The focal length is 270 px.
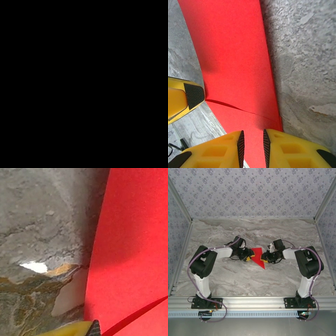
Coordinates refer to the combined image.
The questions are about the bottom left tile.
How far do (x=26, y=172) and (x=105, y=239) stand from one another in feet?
0.113

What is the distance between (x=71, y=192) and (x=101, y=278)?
35 millimetres

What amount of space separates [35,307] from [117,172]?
49 mm

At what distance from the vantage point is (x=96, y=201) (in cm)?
8.3

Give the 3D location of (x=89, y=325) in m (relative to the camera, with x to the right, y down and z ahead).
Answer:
(0.002, 0.023, 0.088)

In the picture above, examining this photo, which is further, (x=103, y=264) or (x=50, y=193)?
(x=103, y=264)

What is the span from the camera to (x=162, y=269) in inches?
4.65

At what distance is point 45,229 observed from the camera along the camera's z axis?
7.8 centimetres

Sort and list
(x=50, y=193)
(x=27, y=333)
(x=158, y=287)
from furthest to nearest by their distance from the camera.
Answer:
(x=158, y=287)
(x=27, y=333)
(x=50, y=193)

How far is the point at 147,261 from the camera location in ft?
0.356

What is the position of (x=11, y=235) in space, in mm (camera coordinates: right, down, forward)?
(-18, -4, 74)

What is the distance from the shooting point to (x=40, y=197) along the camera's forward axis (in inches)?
2.85

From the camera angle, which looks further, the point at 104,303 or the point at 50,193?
the point at 104,303

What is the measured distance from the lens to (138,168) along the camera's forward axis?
3.24 inches

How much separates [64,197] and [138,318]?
74 millimetres

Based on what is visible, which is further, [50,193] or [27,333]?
[27,333]

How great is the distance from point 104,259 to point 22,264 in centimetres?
2.8

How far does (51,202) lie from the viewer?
7.5 cm

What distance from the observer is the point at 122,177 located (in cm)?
8.1

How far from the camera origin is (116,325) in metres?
0.119

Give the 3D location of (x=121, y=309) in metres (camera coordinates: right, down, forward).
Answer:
(0.016, 0.024, 0.115)

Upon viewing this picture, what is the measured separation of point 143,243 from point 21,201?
49 mm

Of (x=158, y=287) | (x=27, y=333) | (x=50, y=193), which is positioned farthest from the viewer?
(x=158, y=287)
